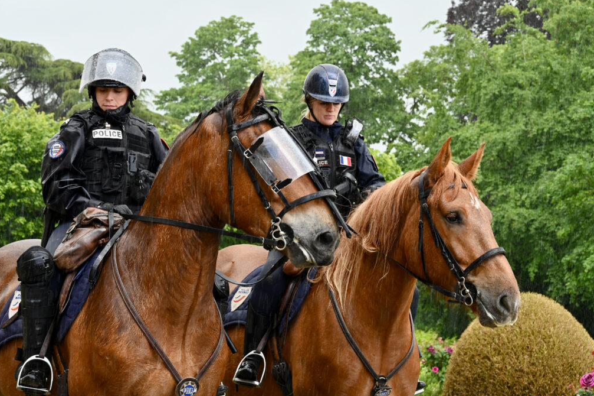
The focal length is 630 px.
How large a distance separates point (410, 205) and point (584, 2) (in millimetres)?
20529

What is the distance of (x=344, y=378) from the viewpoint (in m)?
4.56

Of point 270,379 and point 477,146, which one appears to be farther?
point 477,146

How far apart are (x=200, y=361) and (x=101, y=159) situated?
5.84 ft

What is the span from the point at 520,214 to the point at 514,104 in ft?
13.9

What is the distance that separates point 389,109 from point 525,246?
11.1 meters

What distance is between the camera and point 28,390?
13.4 ft

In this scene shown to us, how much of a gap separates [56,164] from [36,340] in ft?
4.11

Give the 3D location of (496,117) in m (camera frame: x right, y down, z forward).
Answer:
(6.94, -2.79, 21.89)

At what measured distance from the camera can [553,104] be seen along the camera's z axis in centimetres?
2022

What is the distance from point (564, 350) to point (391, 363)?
166 inches

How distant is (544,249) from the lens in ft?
63.4

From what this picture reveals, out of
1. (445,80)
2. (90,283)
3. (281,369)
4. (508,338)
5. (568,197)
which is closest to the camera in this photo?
(90,283)

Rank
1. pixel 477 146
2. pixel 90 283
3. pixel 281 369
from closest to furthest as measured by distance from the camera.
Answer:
pixel 90 283
pixel 281 369
pixel 477 146

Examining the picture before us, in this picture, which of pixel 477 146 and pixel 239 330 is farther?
pixel 477 146

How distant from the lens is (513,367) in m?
7.90

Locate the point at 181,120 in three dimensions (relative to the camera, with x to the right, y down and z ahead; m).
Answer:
(-5.98, -4.03, 32.77)

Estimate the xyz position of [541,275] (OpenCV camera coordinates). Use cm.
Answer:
(807, 256, 2082)

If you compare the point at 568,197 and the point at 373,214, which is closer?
the point at 373,214

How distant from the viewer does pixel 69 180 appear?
4.53 meters

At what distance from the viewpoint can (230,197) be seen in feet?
11.8

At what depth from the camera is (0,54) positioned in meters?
32.9

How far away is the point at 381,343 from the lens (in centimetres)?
466
